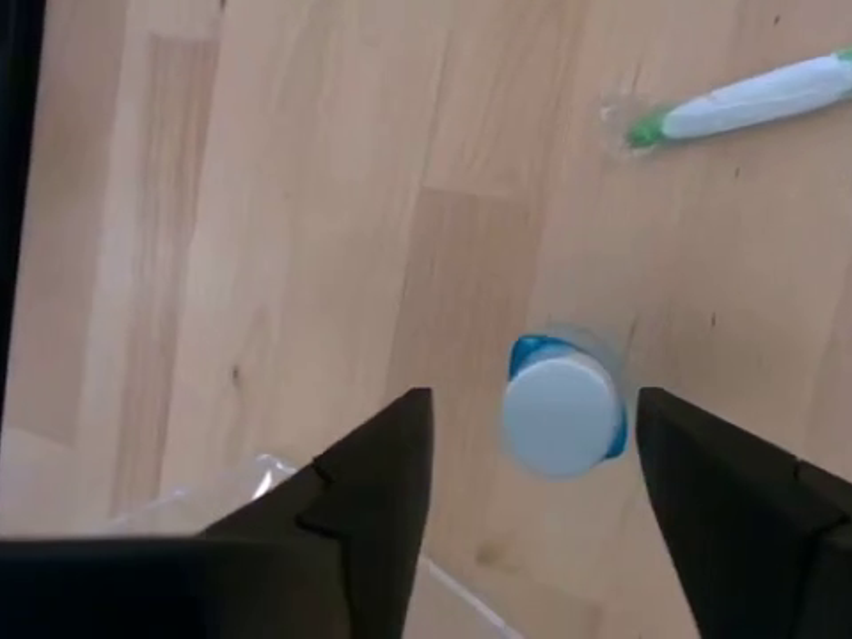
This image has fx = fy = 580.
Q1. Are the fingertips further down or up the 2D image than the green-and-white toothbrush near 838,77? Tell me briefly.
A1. The fingertips are further down in the 2D image.

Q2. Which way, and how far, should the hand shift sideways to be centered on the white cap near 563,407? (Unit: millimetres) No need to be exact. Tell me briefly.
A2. Should be 5 millimetres to the right.

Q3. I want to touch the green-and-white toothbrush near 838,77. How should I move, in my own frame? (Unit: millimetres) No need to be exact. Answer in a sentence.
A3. That's 91 millimetres to the right, 62 millimetres up and 83 millimetres forward.

